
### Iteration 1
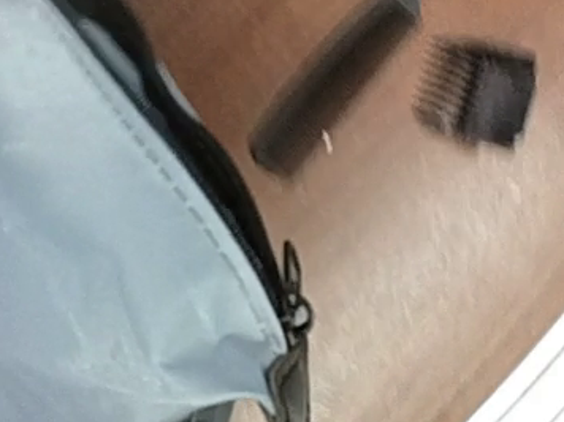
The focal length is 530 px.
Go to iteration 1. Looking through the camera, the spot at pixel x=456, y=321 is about 0.253 metres away.

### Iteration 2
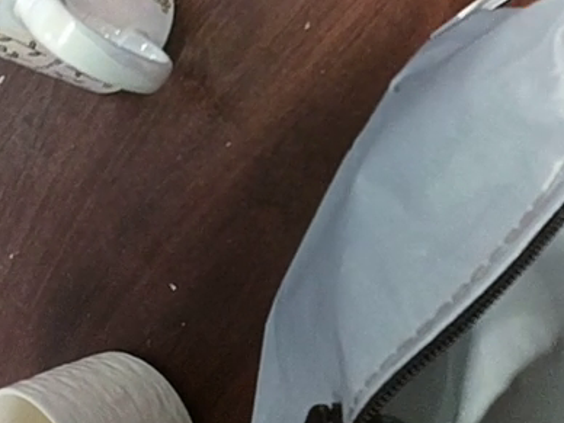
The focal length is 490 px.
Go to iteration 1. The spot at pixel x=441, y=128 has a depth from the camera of 0.251 metres.

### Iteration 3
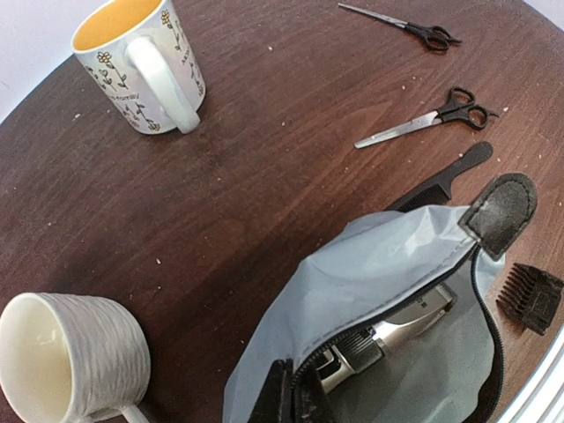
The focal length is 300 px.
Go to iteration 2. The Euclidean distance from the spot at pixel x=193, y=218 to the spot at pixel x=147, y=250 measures 0.038 metres.

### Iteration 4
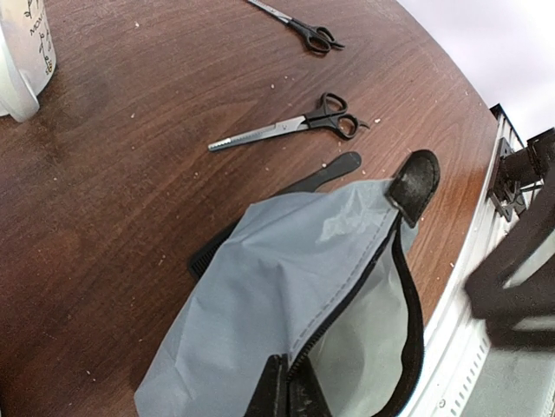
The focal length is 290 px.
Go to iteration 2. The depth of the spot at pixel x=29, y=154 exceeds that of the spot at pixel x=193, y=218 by 0.059 metres.
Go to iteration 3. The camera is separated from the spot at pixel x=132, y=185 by 0.250 metres.
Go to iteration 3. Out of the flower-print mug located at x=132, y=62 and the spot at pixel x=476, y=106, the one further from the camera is the spot at pixel x=476, y=106.
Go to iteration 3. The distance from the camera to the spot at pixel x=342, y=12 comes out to 0.313 metres.
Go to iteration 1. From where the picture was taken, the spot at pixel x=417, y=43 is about 0.249 metres away.
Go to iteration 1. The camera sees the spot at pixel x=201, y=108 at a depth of 0.241 metres.
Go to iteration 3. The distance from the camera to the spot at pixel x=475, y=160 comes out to 0.234 metres.
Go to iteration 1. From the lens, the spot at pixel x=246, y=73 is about 0.242 metres away.
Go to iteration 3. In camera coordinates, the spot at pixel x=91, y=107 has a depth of 0.293 metres.
